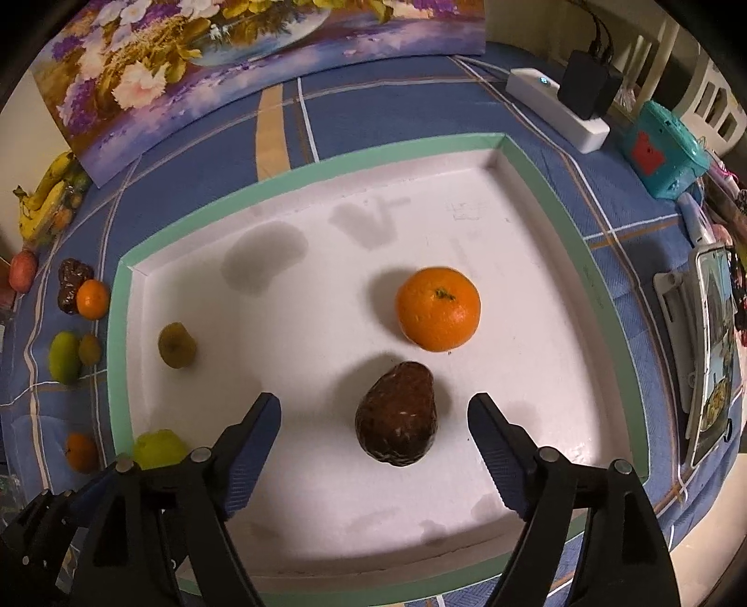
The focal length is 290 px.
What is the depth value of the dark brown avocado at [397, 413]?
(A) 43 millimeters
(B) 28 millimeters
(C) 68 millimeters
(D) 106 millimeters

D

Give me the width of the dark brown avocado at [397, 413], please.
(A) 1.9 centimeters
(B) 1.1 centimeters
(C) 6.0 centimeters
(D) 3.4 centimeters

D

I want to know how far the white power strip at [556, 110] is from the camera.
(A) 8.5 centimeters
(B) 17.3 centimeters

B

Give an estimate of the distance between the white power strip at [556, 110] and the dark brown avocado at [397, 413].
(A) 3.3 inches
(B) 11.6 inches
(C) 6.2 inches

B

